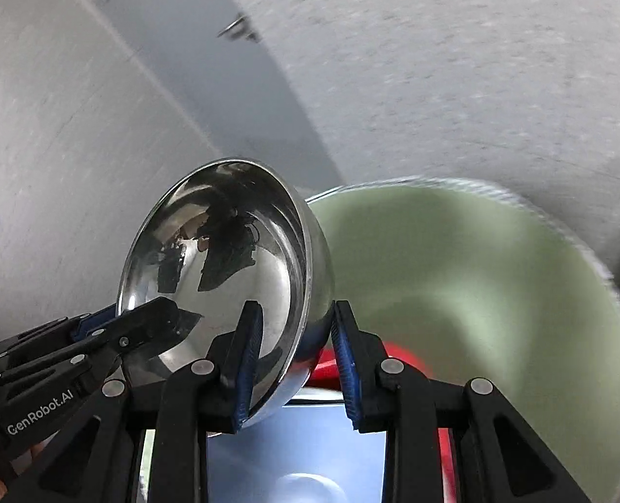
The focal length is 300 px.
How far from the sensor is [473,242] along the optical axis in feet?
0.827

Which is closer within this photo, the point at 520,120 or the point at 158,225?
the point at 158,225

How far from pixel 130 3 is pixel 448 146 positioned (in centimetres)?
142.2

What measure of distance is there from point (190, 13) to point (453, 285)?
1.174 m

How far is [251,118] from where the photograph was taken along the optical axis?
1.266 meters

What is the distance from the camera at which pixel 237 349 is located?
90 mm

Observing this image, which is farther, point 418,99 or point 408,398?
point 418,99

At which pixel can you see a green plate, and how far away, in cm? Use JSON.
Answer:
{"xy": [486, 302], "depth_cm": 22.4}

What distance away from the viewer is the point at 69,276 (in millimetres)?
1300

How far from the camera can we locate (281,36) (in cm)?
72.2

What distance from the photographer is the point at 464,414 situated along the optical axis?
2.61 inches

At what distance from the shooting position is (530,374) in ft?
0.582

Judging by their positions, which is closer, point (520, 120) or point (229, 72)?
point (520, 120)

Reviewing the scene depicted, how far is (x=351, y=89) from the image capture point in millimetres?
794

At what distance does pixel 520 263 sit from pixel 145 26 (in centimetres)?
154.4

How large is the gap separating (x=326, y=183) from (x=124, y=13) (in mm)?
1366

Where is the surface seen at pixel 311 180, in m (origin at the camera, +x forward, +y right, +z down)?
(1.540, 0.011, -0.371)

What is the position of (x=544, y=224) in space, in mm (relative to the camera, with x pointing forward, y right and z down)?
(223, 224, -21)
